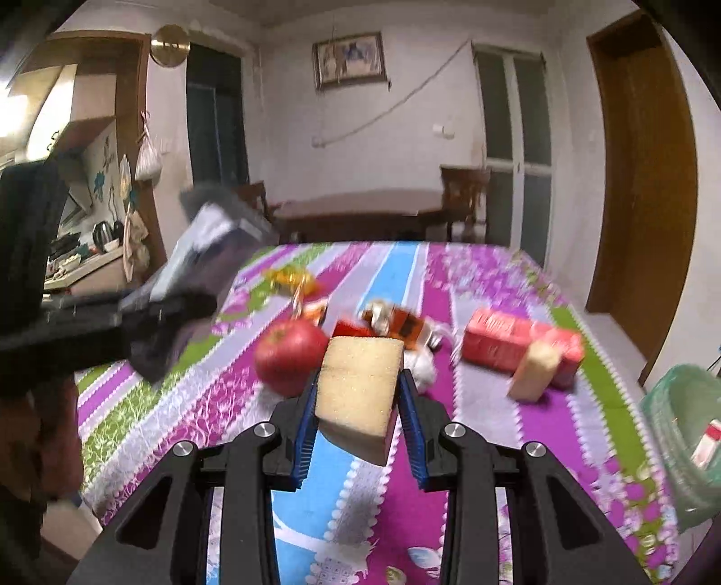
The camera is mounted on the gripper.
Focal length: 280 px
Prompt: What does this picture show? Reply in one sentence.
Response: A black gripper holds a pale spongy block above a table with a colourful striped cloth, with a red fruit, wrapped snacks and a red packet behind it, in a room with white walls.

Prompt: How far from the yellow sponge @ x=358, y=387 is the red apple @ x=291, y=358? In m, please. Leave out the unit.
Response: 0.128

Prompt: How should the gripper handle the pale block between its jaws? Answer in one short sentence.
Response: Hold it with light pressure so the soft-looking block isn't crushed.

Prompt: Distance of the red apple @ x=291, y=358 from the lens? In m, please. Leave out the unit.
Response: 0.206

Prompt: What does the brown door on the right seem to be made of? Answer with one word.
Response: Wood

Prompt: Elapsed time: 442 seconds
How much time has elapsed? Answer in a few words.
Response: 442 seconds

